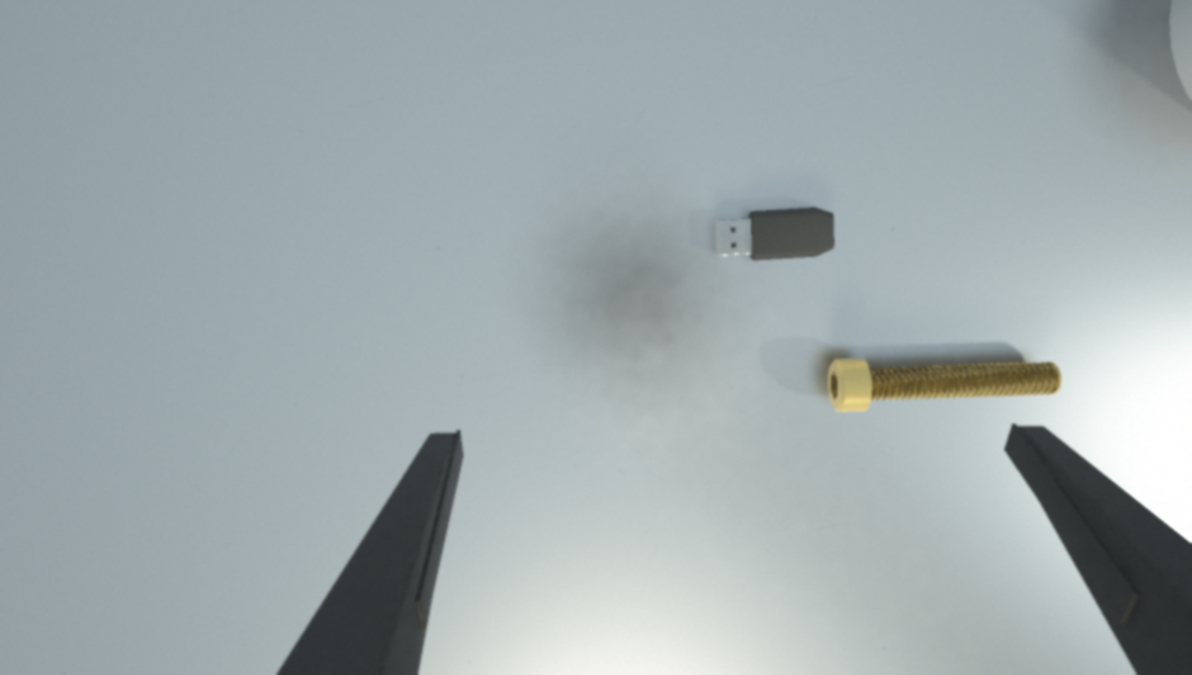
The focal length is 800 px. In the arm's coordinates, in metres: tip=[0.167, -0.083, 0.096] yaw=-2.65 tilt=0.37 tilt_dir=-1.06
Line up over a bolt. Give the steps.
Bolt: at (936, 381)
Going straight down, the gripper lands at: (657, 293)
Gap right in the picture ≈ 0.096 m
Gap up in the picture ≈ -0.030 m
Picture right, in the arm's axes = (cos(yaw), sin(yaw)) = (cos(-2.65), sin(-2.65)) = (-0.882, -0.472)
Picture up, in the arm's axes = (-sin(yaw), cos(yaw)) = (0.472, -0.882)
Move = gap right × picture right + gap up × picture up = 0.096 × (-0.882, -0.472) + (-0.030) × (0.472, -0.882) = (-0.099, -0.019) m
Target = tip + move = (0.167, -0.083) + (-0.099, -0.019) = (0.068, -0.102) m
Length of the move = √((-0.099)² + (-0.019)²) = 0.101 m
Already lined up (within 0.02 m)? 0.101 ≥ 0.02, so no
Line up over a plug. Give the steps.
Plug: at (778, 234)
Going straight down, the gripper lands at: (657, 293)
Gap right in the picture ≈ 0.041 m
Gap up in the picture ≈ 0.021 m
Picture right, in the arm's axes = (cos(yaw), sin(yaw)) = (cos(-2.65), sin(-2.65)) = (-0.882, -0.472)
Picture up, in the arm's axes = (-sin(yaw), cos(yaw)) = (0.472, -0.882)
Move = gap right × picture right + gap up × picture up = 0.041 × (-0.882, -0.472) + 0.021 × (0.472, -0.882) = (-0.026, -0.038) m
Target = tip + move = (0.167, -0.083) + (-0.026, -0.038) = (0.141, -0.121) m
Length of the move = √((-0.026)² + (-0.038)²) = 0.046 m
Already lined up (within 0.02 m)? 0.046 ≥ 0.02, so no
